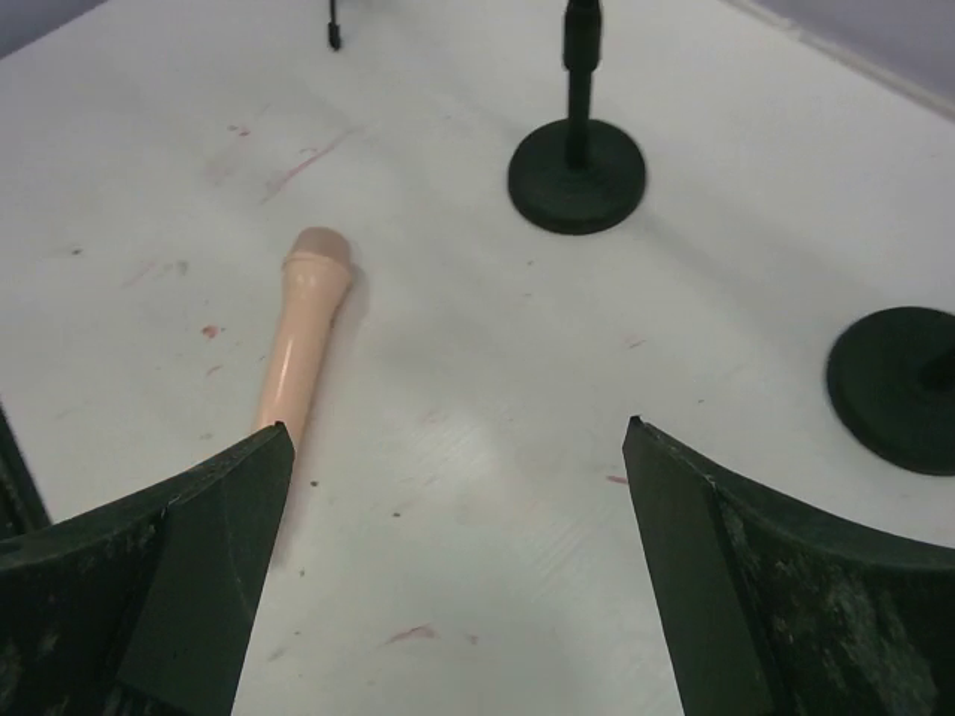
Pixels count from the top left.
Prompt: How much more forward travel do the fingers need to be level with the peach microphone? [inches]
Response: 9.2 in.

Prompt: I need the approach-axis distance from the fingertips to the black stand located at (890, 376). [inches]
Response: 5.5 in.

Prompt: Gripper needs to go left or right to reach the black stand located at (890, 376)?
Response: Right.

